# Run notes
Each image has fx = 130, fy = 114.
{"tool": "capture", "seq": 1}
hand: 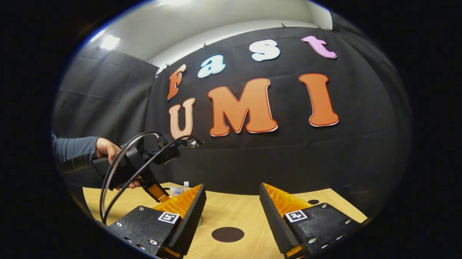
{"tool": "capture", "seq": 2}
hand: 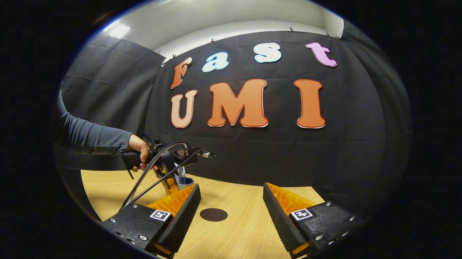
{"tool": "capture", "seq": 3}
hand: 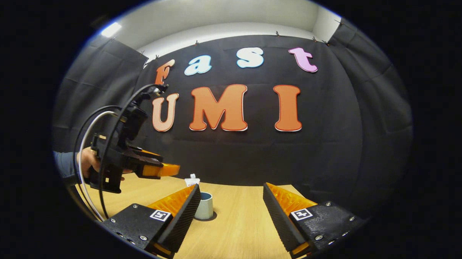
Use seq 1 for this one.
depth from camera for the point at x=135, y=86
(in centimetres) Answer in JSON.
{"value_cm": 83.2}
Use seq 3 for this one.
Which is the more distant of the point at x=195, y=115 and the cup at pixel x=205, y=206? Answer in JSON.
{"value": "point at x=195, y=115"}
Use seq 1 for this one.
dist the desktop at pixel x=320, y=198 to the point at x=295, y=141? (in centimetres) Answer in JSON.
{"value_cm": 32.7}
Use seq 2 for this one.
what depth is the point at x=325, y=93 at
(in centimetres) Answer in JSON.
{"value_cm": 46.7}
